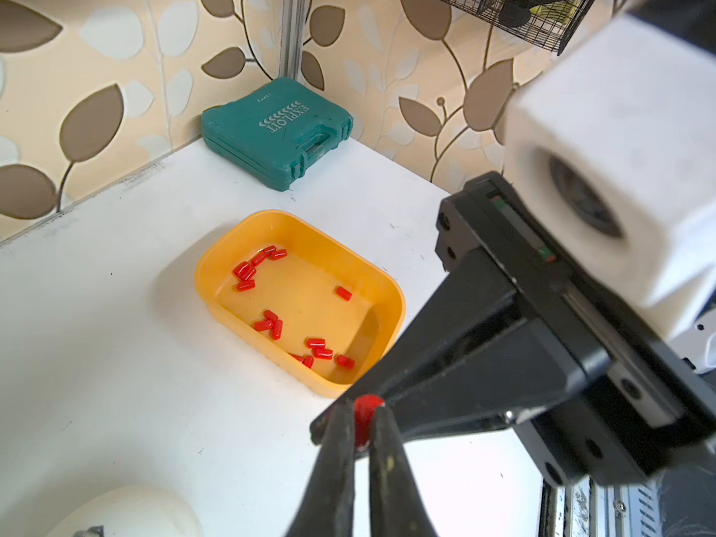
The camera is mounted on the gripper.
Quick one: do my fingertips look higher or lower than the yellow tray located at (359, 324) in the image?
Lower
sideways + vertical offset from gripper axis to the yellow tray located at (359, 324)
Left by 0.5cm and down by 22.8cm
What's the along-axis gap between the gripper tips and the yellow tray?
About 29.9cm
